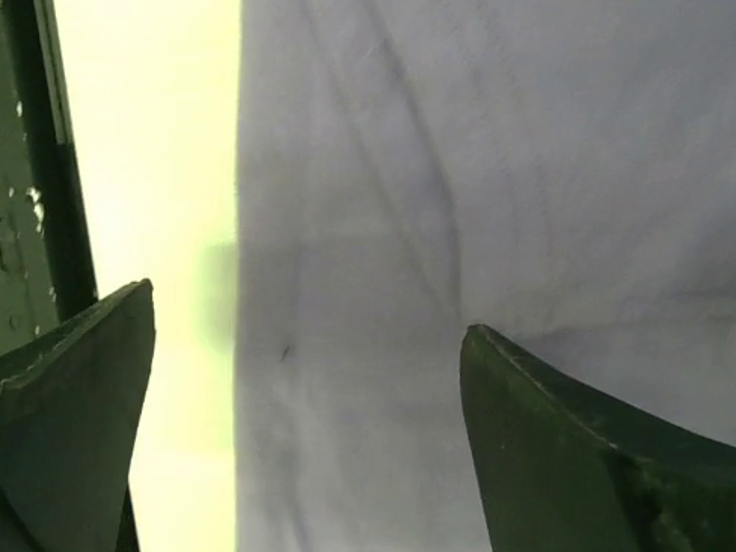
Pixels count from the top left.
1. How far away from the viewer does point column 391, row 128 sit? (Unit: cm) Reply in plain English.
Seen from the camera, point column 391, row 128 lies at a depth of 15.4cm.
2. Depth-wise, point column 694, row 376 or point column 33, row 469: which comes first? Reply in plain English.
Of point column 694, row 376 and point column 33, row 469, the one in front from the camera's view is point column 33, row 469.
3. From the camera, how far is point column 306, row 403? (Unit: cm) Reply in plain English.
Point column 306, row 403 has a depth from the camera of 17.4cm.
